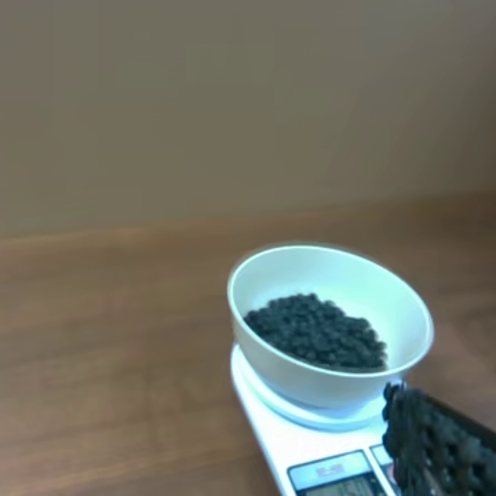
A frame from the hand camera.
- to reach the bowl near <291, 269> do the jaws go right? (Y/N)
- Y.
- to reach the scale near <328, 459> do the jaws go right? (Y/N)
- Y.
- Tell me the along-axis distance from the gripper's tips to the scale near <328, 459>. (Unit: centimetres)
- Roughly 16.8 cm.
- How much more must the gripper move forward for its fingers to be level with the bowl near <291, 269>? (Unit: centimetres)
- 32.7 cm.
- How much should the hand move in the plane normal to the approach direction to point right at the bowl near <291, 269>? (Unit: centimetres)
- Right by 10.4 cm; down by 14.5 cm.
